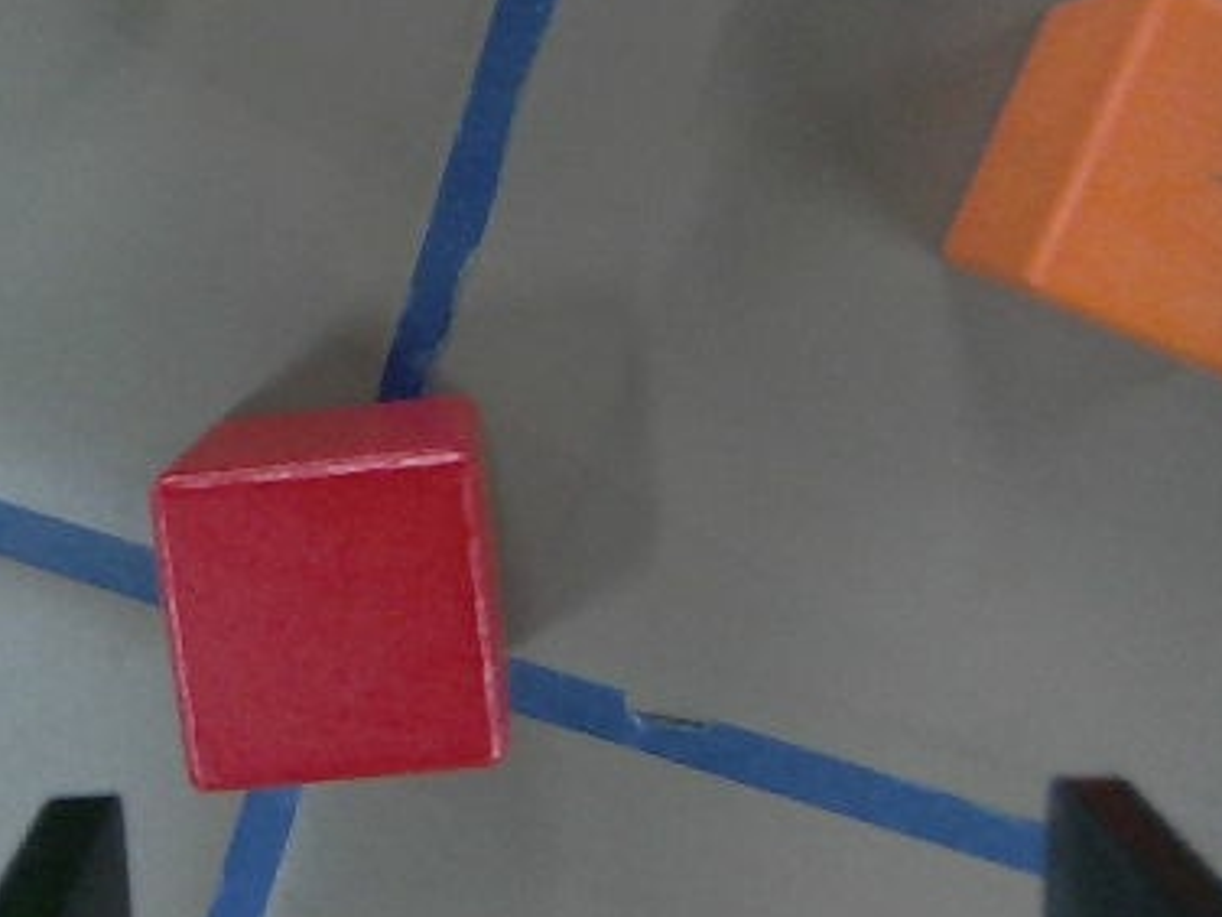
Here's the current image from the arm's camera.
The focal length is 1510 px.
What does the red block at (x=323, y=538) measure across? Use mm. around 49 millimetres
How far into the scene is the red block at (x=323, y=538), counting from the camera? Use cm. around 22.5 centimetres
